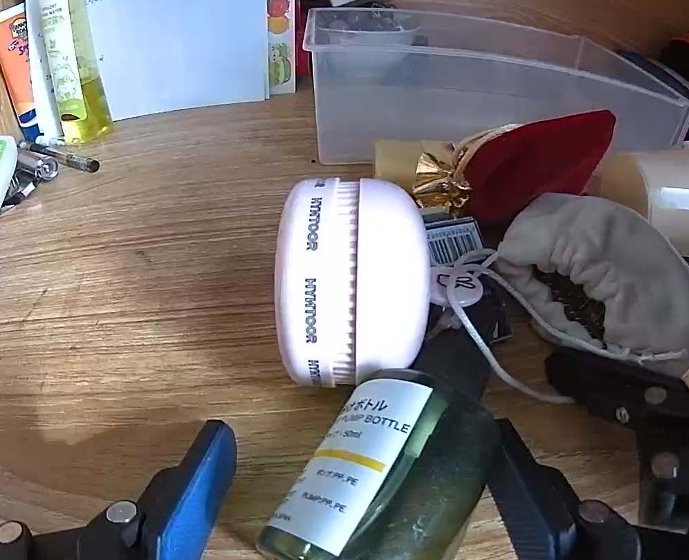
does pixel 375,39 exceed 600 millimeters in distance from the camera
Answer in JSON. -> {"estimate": false}
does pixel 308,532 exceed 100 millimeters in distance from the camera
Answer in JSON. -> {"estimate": false}
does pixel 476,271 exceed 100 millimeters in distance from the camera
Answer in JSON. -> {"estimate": true}
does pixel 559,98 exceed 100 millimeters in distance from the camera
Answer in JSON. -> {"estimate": true}
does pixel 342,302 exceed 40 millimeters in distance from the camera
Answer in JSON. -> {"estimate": true}
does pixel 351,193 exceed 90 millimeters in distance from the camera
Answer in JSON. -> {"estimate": true}
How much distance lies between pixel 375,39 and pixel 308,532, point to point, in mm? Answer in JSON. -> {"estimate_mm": 361}
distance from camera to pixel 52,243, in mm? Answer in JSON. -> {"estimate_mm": 195}
